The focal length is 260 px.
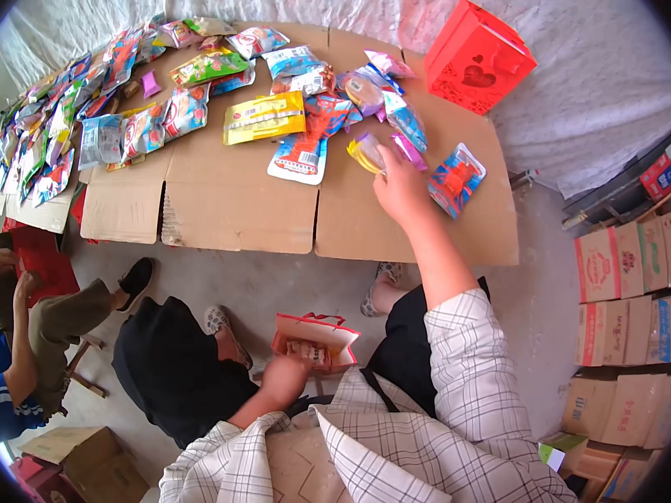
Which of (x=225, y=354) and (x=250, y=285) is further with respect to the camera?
(x=250, y=285)

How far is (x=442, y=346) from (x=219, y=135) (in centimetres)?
50.7

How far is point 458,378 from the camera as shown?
0.271 metres

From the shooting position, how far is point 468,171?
523 millimetres

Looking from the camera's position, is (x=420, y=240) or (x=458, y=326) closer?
(x=458, y=326)

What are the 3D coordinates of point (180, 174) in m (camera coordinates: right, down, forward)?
(-0.278, -0.135, 0.387)

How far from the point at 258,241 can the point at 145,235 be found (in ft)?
0.717

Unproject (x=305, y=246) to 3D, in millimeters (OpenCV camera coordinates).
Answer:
(-51, -8, 428)

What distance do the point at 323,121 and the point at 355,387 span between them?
1.603 feet

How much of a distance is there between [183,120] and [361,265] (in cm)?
73.0

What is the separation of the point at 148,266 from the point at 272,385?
0.702 metres

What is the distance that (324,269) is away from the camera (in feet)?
2.948

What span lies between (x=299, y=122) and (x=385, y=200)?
0.207 metres

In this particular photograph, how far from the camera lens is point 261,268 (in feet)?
2.811

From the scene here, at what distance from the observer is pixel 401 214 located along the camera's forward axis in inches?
15.10

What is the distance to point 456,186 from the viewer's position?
1.665 ft

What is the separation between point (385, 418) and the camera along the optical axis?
0.887 feet

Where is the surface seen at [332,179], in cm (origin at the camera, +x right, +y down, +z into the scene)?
(-0.6, -12.7, 44.7)

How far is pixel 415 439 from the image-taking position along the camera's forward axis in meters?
0.229

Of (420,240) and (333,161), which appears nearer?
(420,240)

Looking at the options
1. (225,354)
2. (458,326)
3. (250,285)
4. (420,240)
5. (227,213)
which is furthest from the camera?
(250,285)

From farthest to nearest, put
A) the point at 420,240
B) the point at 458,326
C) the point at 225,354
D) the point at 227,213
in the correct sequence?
the point at 225,354 > the point at 227,213 > the point at 420,240 > the point at 458,326

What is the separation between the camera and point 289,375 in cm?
42.3
